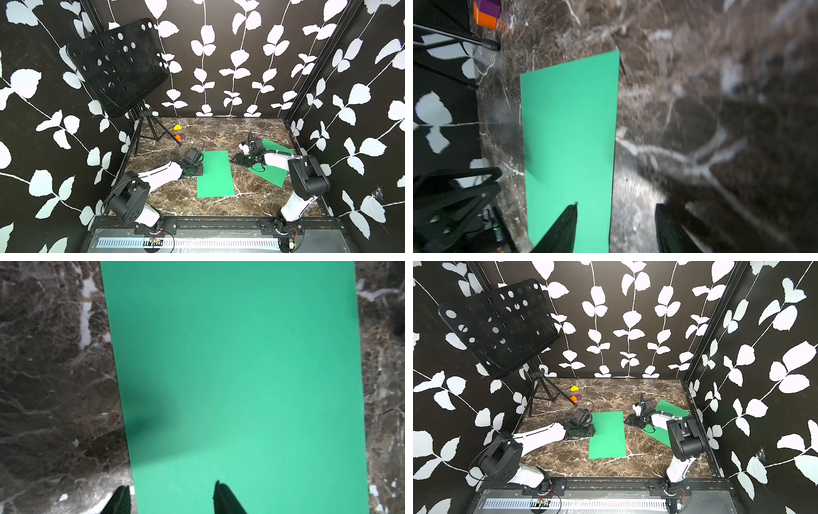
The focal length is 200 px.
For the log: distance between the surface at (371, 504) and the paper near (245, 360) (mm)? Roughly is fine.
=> 190 millimeters
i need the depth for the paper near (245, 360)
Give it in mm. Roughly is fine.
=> 155 millimeters
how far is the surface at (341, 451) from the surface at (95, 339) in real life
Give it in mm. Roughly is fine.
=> 220 millimeters
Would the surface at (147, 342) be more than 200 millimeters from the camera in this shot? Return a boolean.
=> False
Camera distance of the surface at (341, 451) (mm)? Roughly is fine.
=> 203 millimeters
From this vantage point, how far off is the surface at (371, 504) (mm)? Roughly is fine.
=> 226 millimeters
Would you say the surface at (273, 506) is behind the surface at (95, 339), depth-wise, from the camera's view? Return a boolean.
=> True
